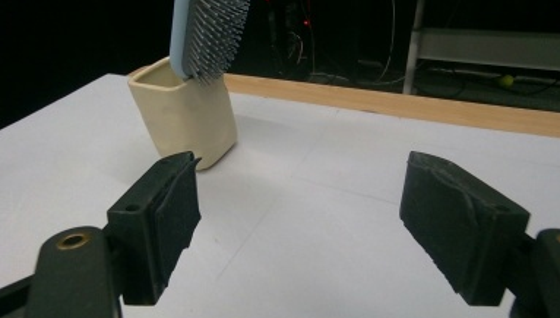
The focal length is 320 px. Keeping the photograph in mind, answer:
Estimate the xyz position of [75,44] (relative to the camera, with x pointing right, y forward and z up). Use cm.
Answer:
(-78.8, 120.7, 43.9)

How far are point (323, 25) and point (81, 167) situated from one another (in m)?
1.721

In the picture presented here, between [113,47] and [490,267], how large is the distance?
157.7cm

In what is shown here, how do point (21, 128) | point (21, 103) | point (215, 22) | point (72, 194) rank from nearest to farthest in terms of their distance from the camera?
point (215, 22)
point (72, 194)
point (21, 128)
point (21, 103)

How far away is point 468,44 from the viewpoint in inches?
56.05

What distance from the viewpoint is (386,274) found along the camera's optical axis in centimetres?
24.1

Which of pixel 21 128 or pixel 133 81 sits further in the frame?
pixel 21 128

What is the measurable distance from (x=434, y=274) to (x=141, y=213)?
23.5 centimetres

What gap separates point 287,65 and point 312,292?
6.283 ft

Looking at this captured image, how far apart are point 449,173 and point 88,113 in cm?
58.0

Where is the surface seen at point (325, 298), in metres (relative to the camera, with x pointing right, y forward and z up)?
(0.033, 0.232, -0.102)

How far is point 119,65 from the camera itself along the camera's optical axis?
139.6 centimetres

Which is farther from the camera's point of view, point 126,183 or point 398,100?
point 398,100

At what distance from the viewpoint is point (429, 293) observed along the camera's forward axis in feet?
0.739

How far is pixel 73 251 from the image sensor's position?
0.199 ft

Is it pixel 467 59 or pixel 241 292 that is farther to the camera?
pixel 467 59

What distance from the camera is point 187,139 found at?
33.1 centimetres

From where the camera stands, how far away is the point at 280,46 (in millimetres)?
1939

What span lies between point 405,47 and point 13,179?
5.428 feet

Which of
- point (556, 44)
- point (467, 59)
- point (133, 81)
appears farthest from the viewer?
point (467, 59)

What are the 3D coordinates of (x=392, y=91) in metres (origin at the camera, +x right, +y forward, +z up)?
(0.610, 1.737, 0.364)

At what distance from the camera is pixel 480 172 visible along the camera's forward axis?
0.312 m

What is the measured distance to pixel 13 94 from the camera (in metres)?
1.052
